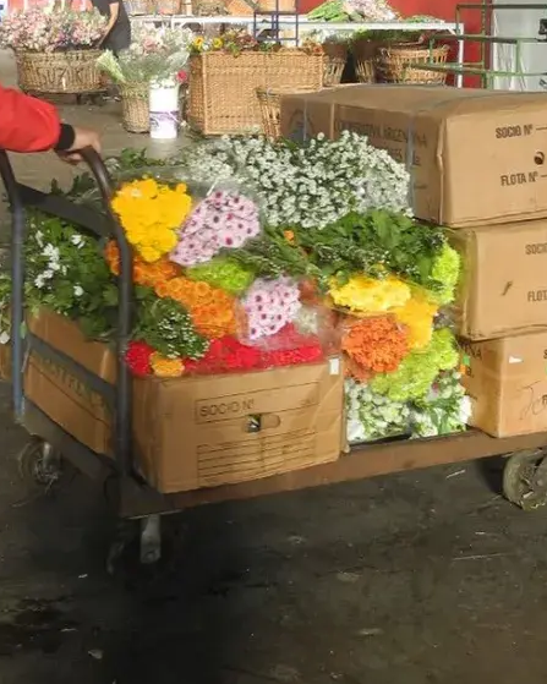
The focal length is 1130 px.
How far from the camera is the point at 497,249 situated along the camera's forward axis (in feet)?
10.3

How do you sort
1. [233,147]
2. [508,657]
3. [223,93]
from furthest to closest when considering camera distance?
[223,93], [233,147], [508,657]

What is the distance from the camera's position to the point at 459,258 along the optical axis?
3.17m

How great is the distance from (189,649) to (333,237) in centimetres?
112

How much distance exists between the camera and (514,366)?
3238 mm

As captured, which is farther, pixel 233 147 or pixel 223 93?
pixel 223 93

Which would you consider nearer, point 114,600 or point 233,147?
point 114,600

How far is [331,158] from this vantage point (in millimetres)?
3263

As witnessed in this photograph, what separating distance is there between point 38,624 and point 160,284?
873mm

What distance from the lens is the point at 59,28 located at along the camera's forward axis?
50.7ft

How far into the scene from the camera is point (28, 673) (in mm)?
2579

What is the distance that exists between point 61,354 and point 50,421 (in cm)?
26

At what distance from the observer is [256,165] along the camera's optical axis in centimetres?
329

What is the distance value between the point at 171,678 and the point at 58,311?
1011mm

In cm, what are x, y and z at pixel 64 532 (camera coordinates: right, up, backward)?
(-60, -54, -326)

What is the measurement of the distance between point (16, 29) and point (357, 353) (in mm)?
13939

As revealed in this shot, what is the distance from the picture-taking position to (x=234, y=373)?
2.84 m

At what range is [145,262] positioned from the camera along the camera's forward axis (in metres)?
2.88

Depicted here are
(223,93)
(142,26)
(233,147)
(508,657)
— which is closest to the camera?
(508,657)

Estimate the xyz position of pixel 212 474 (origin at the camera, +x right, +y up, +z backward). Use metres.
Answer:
(-0.15, -0.32, -2.86)

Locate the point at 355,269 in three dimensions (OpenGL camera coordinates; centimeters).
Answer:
(22, 20, -309)

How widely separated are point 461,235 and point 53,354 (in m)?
1.17
